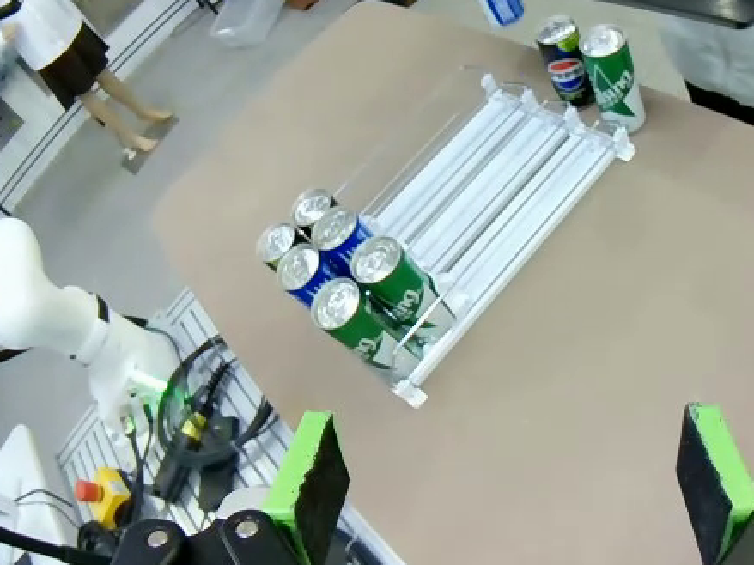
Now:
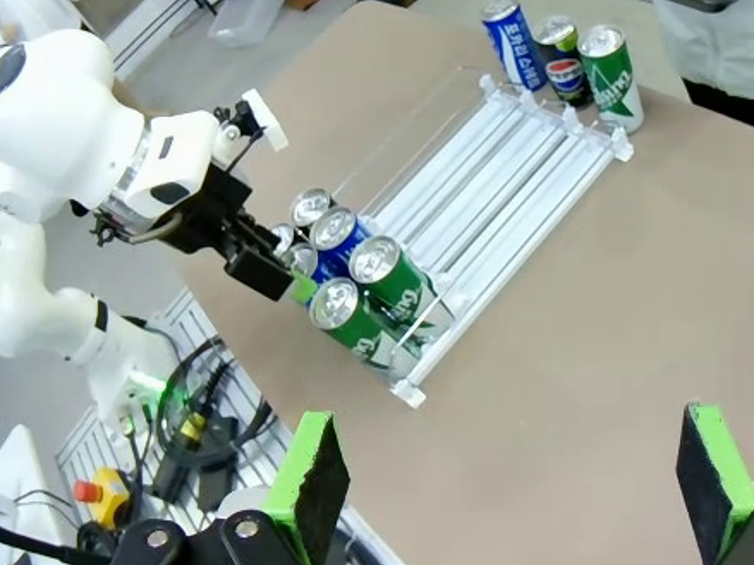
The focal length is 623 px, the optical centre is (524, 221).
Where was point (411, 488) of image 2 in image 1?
[412, 488]
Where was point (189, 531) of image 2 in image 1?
[190, 531]
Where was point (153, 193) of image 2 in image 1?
moved
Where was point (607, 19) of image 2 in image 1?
[609, 19]
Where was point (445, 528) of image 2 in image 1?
[447, 528]
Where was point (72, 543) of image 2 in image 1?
[73, 543]
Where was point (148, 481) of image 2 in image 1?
[149, 481]
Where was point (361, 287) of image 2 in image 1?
[362, 287]
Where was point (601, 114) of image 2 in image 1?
[603, 114]
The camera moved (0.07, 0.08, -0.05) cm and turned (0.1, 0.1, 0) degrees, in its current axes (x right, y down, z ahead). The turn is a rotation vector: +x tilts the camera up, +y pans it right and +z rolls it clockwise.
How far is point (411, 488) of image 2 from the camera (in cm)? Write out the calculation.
Same point in image 1: (412, 488)
Lens distortion: too large to triangulate
Depth ≈ 56.7 cm
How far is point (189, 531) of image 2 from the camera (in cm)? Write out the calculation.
Same point in image 1: (190, 531)
Lens distortion: too large to triangulate
Depth ≈ 77.0 cm
